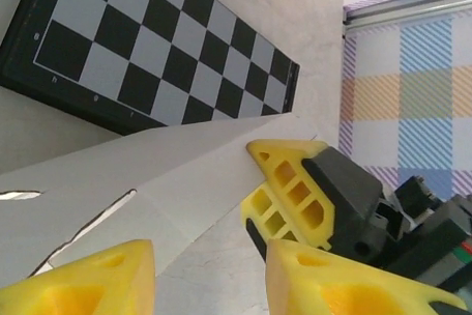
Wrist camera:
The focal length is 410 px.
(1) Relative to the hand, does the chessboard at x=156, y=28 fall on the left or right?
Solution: Left
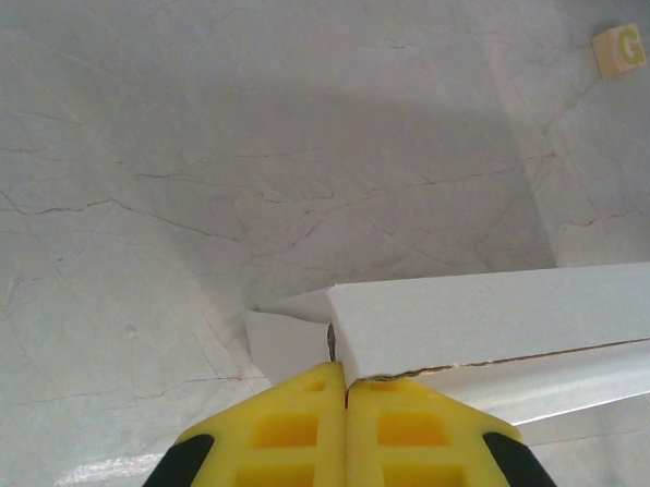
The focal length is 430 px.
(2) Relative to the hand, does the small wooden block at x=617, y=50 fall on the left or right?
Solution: Right
